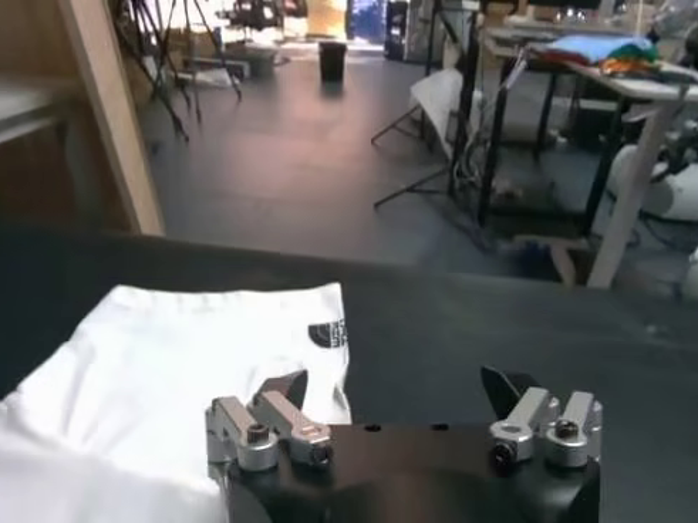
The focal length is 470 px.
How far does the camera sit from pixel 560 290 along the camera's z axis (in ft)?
1.256

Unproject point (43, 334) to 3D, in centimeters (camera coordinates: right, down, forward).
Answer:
(-21.1, 5.1, 33.3)

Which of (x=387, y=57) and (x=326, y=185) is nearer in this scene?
(x=326, y=185)

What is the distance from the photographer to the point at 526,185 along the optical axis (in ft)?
8.509

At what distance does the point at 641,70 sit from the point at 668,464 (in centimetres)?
133.8

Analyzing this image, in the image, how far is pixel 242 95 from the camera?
415.9 cm

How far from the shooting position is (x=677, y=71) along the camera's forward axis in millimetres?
1214

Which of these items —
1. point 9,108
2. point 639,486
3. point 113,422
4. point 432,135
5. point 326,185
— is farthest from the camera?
point 432,135

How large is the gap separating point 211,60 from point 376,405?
5.196m

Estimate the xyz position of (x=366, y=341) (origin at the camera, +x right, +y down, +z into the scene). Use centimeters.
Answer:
(1.3, 5.7, 33.0)

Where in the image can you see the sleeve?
[188, 356]

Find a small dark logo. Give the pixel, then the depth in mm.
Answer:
[326, 337], 331 mm

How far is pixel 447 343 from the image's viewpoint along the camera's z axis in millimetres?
329

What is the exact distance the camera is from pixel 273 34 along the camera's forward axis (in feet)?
18.842

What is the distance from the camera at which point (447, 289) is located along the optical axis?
0.383 meters

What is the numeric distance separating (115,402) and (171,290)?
0.112 m

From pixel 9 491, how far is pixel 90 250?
0.768 ft

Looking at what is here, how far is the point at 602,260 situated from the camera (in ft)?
4.783

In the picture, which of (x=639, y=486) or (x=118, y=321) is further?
(x=118, y=321)
